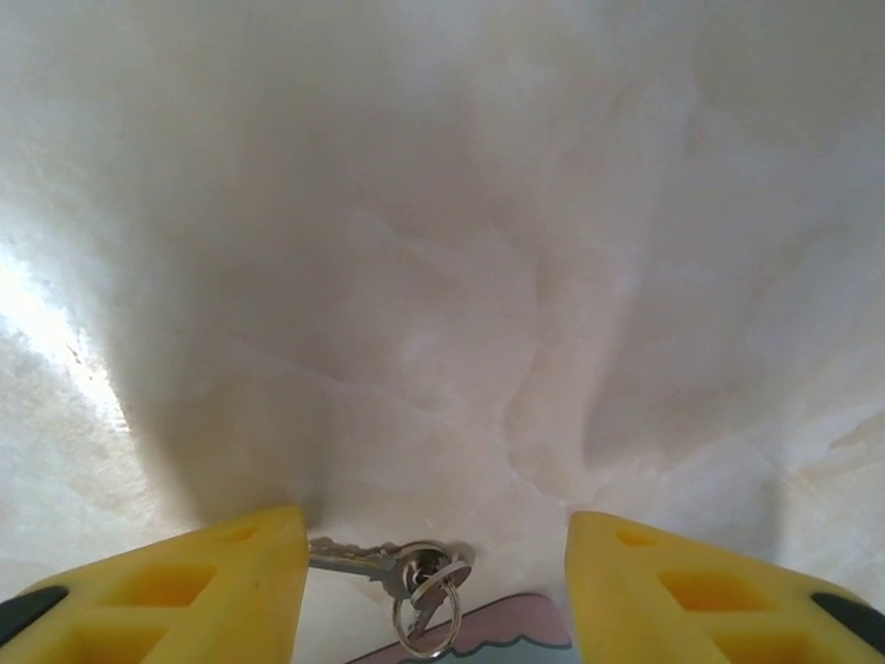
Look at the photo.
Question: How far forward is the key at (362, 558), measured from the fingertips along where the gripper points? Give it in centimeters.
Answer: approx. 0.7 cm

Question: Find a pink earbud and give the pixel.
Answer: This photo doesn't show any pink earbud.

